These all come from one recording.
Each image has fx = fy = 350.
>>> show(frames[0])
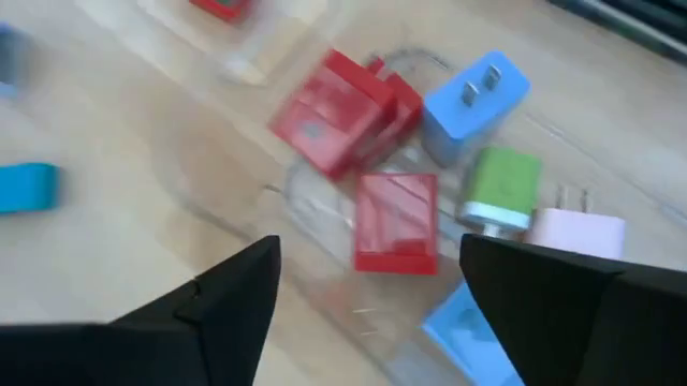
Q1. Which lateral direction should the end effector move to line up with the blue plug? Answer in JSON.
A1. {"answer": "left"}

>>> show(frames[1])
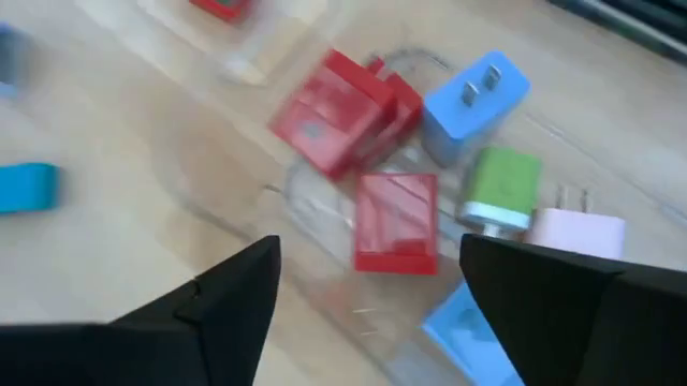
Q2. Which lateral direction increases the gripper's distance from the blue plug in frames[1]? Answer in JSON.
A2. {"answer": "right"}

